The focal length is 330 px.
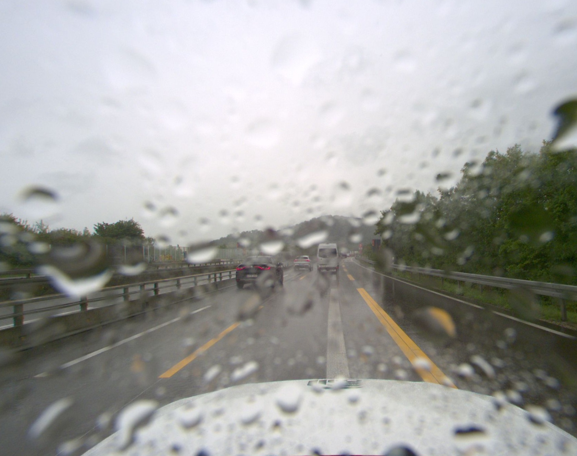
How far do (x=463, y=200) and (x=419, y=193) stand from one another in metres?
23.5

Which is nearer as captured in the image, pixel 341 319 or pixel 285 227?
pixel 341 319

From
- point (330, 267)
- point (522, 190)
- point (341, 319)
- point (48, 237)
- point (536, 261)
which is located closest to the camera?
point (341, 319)

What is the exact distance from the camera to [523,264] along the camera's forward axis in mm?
13732

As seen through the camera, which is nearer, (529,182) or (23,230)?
(529,182)

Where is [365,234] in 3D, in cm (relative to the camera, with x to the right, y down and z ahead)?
(1620, 151, 6740)

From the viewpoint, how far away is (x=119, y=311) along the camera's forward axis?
9.06m

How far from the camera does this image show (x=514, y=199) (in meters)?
15.3

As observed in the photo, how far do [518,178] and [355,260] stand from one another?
2080 inches

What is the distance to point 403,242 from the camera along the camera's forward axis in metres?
39.5

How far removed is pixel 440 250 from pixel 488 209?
34.5 feet

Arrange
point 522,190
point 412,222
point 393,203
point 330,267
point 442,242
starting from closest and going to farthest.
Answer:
point 522,190, point 442,242, point 330,267, point 412,222, point 393,203

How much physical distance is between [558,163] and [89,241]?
5788 centimetres

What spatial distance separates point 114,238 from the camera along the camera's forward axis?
216 feet

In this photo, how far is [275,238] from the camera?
68.8 metres

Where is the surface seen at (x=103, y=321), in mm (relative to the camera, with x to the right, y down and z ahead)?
(-4098, 2130, 8015)

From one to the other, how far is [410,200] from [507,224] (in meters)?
28.4

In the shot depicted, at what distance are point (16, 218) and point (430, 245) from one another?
189 ft

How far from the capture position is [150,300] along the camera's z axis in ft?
33.4

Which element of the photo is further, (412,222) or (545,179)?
(412,222)

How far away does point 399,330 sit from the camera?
6.11 metres

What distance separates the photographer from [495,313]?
754cm

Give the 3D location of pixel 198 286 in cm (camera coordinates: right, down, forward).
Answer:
(-347, 233, 1366)
